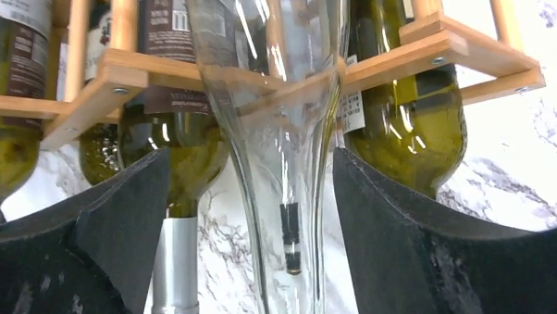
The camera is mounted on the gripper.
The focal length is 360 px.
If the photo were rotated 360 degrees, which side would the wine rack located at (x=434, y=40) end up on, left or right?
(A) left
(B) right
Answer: B
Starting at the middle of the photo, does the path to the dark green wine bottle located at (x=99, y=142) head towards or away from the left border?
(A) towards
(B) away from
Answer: A
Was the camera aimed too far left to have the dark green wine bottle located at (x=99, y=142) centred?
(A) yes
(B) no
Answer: B
